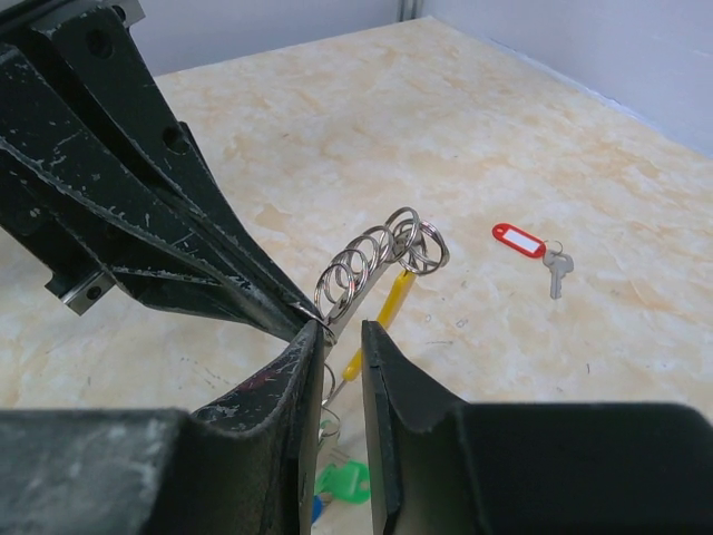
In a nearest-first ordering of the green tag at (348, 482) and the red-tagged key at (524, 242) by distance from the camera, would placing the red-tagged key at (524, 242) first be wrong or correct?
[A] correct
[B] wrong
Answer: B
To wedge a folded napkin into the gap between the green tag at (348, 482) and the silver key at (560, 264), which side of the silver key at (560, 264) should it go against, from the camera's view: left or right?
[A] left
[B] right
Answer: A
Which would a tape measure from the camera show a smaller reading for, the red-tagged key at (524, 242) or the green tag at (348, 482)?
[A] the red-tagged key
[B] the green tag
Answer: B
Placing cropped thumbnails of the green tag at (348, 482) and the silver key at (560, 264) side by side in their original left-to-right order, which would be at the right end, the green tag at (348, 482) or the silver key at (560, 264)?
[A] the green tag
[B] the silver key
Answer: B
